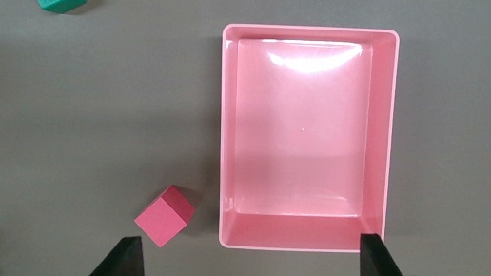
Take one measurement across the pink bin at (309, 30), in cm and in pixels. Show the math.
Physical span ≈ 24.4 cm
Opposite edges: (221, 135), (391, 142)
Span in pixels = √((391 − 221)² + (142 − 135)²) = 170 px
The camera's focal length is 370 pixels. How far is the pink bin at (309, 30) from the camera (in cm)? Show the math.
Distance from the camera = focal length × physical span / span in pixels = 370 × 24.4 / 170 = 53.1 cm
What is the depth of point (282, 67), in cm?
59.7
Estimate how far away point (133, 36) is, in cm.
59.3
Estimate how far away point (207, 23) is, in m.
0.59
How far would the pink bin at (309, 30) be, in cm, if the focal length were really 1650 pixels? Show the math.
Distance from the camera = focal length × physical span / span in pixels = 1650 × 24.4 / 170 = 236.8 cm
